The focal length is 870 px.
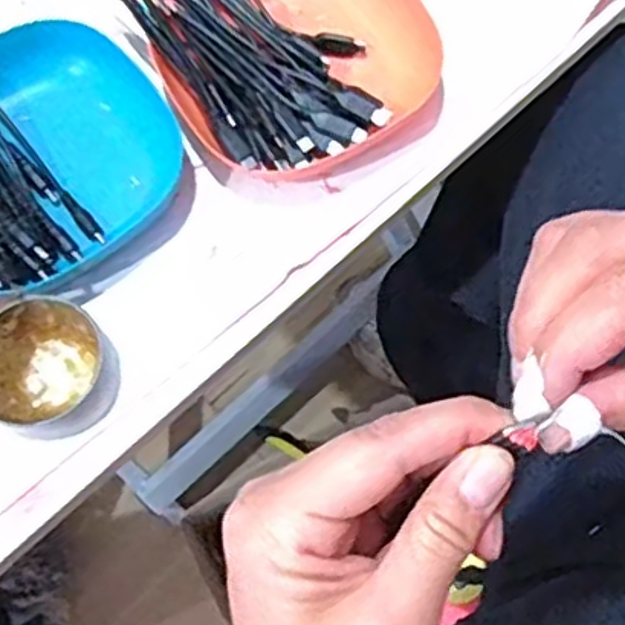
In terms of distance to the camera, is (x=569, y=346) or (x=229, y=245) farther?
(x=229, y=245)

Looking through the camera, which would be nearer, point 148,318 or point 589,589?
point 589,589

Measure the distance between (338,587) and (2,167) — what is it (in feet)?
1.058

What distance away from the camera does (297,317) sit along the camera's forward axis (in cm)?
99.8

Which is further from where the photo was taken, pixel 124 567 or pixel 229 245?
pixel 124 567

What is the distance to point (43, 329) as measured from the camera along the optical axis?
44.3cm

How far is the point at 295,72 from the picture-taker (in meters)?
0.462

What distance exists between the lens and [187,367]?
1.462 feet

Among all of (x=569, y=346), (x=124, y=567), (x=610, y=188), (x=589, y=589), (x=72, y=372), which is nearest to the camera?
(x=569, y=346)

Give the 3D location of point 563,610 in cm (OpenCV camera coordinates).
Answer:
(11.7, 13.9, 38.9)

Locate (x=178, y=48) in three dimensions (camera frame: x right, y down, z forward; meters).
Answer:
(-0.069, -0.136, 0.468)

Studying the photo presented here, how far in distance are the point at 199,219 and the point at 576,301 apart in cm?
27.4

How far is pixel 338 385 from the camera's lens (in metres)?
0.956

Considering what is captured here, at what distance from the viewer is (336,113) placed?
1.470 ft

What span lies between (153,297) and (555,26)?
266 mm

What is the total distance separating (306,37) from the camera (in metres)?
0.488

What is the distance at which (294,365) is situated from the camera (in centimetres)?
90.5

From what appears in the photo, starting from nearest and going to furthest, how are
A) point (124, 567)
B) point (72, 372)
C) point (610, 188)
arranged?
point (72, 372) → point (610, 188) → point (124, 567)

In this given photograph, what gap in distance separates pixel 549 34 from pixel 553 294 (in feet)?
0.969

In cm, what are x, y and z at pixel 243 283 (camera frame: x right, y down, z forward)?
(-3.4, -1.4, 44.8)

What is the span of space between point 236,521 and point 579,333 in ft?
0.347

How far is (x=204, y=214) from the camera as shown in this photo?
1.526ft

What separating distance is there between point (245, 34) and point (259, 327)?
0.506 ft
